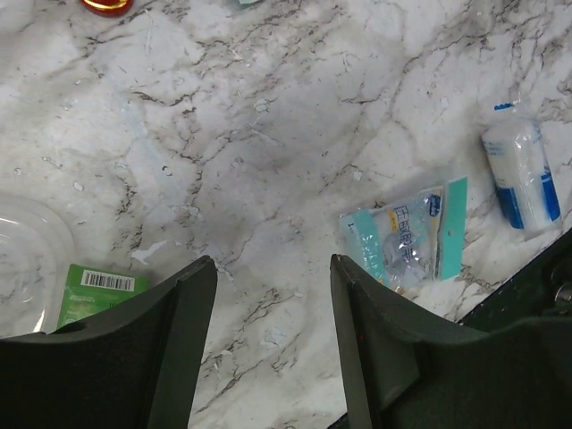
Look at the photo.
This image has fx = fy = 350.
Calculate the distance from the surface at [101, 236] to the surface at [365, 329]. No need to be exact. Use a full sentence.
The straight-line distance between the surface at [101, 236] and the surface at [365, 329] is 6 in.

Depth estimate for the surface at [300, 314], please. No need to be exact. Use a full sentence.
The surface at [300, 314] appears at a camera distance of 9 in.

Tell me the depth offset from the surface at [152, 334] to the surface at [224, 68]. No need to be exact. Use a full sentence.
The difference in camera distance, the surface at [224, 68] minus the surface at [152, 334], is 4 in.

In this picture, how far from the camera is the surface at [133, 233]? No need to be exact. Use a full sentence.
The surface at [133, 233] has a depth from the camera of 7 in.

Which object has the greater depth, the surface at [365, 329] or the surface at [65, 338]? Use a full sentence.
Of the surface at [365, 329] and the surface at [65, 338], the one with the larger depth is the surface at [365, 329].

